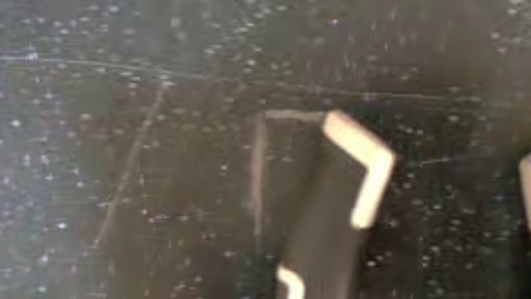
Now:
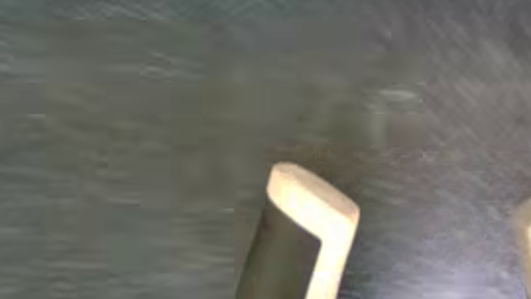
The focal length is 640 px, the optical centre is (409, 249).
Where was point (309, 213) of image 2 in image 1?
moved
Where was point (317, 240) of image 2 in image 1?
moved
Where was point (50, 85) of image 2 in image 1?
out of view
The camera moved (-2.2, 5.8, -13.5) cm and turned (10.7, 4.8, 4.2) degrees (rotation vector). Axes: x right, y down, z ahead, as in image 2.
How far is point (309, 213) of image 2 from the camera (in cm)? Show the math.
Same point in image 1: it moved, so can't triangulate
Depth ≈ 8.1 cm
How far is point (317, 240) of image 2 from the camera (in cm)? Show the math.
Same point in image 1: it moved, so can't triangulate
Depth ≈ 8.1 cm
